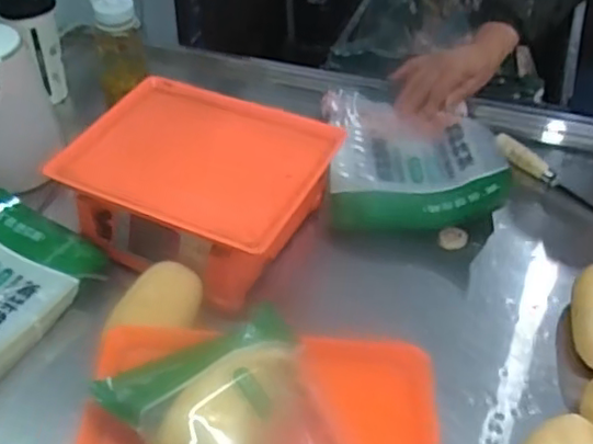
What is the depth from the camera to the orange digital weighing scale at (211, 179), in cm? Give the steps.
Edges: (84, 131), (300, 226)
Real size across the line of sight ~ 29.8 cm
Apparent size = sqrt((300 - 84)**2 + (226 - 131)**2) = 236 px
Focal length ~ 670 px
Distance from the camera = focal length * real size / apparent size = 670 * 29.8 / 236 = 84.6 cm
